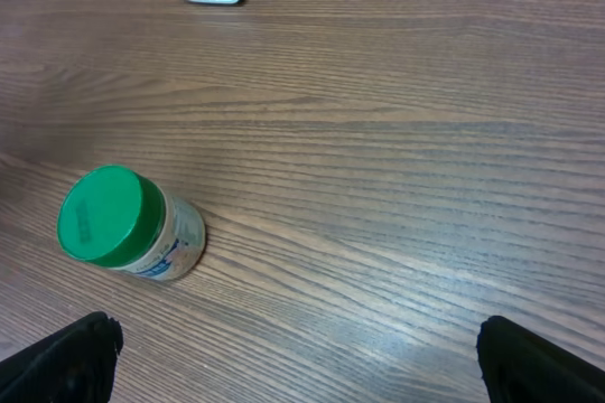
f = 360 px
The estimated width of the jar at column 131, row 228 is 6.0 centimeters.
The jar at column 131, row 228 appears at a camera distance of 22.1 centimeters.
The longest visible dimension of the jar at column 131, row 228 is 10.0 centimeters.
